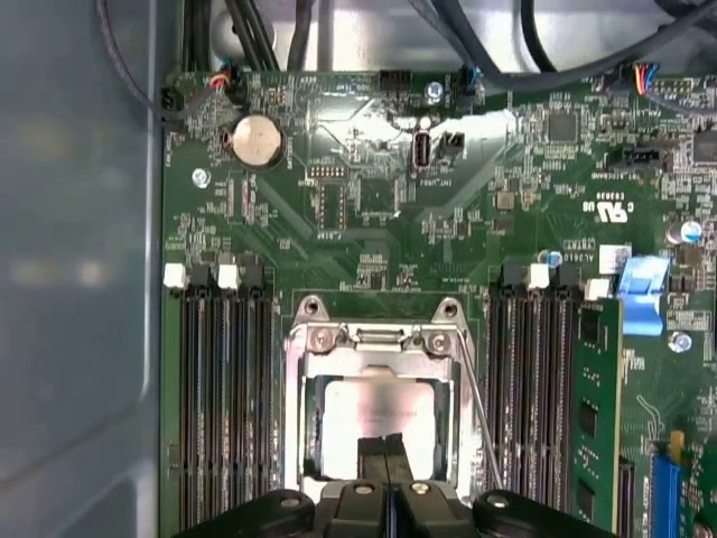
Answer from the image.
Q1. Tell me the distance from the camera to the circuit board at x=337, y=202.
(1) 18.1 centimetres
(2) 2.5 centimetres
(3) 4.8 centimetres
(4) 9.3 centimetres
A1. 1

Q2. Is pixel x=103, y=516 nearer the camera than pixel x=522, y=18, or is it the reverse?
(1) pixel x=522, y=18
(2) pixel x=103, y=516
A2. 2

Q3. I want to know how far the cpu cover at x=299, y=416 is from the camera.
(1) 9.0 centimetres
(2) 71.4 centimetres
(3) 17.9 centimetres
(4) 35.8 centimetres
A3. 3

Q4. Distance of pixel x=163, y=165 from the lens?
(1) 39.9 centimetres
(2) 87.1 centimetres
(3) 18.3 centimetres
(4) 8.4 centimetres
A4. 3

Q5. How far is the cpu cover at x=299, y=416 from the circuit board at x=337, y=202?
(1) 13.3 centimetres
(2) 5.8 centimetres
(3) 8.8 centimetres
A5. 3

